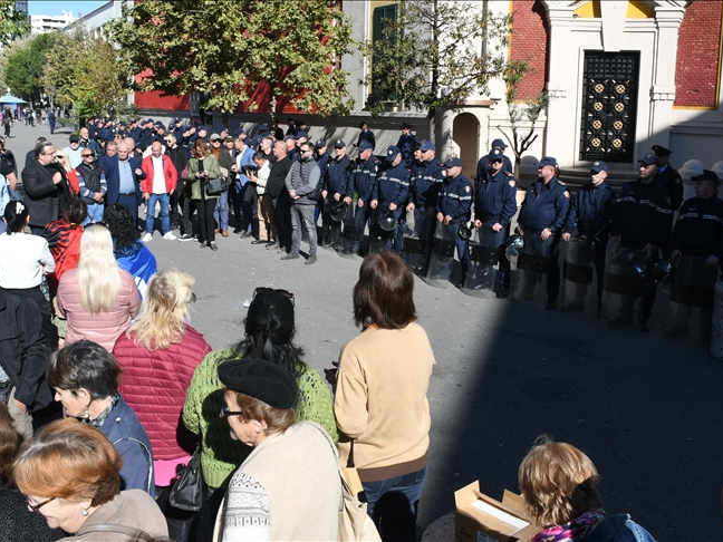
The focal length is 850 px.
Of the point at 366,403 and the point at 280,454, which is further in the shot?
the point at 366,403

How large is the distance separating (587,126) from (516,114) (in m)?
2.24

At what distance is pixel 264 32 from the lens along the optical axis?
22740 millimetres

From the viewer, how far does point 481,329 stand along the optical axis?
9.84m

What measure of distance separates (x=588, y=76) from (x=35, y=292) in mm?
18117

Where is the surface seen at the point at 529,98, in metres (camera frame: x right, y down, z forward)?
(4.36, -4.47, 21.88)

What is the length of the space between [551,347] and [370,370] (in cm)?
559

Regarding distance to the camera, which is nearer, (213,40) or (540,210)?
(540,210)

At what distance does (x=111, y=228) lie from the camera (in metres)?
7.18

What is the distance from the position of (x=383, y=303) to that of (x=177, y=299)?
3.98 ft

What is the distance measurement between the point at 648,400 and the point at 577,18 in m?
16.3

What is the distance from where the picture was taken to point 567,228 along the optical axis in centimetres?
1055

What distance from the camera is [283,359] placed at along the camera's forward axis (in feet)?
12.7

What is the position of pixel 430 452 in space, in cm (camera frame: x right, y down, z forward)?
(52, 138, 644)

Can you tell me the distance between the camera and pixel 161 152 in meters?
14.8

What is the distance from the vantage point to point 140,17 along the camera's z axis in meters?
23.6

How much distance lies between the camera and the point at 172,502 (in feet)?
13.0

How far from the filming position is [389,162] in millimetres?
13636

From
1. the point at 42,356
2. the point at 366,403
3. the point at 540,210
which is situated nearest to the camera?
the point at 366,403

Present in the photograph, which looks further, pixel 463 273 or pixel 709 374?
pixel 463 273

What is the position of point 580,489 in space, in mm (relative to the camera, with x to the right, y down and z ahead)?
(823, 819, 3161)

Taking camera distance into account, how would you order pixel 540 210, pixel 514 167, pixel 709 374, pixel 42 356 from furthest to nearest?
1. pixel 514 167
2. pixel 540 210
3. pixel 709 374
4. pixel 42 356

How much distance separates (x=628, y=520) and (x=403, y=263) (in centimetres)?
174
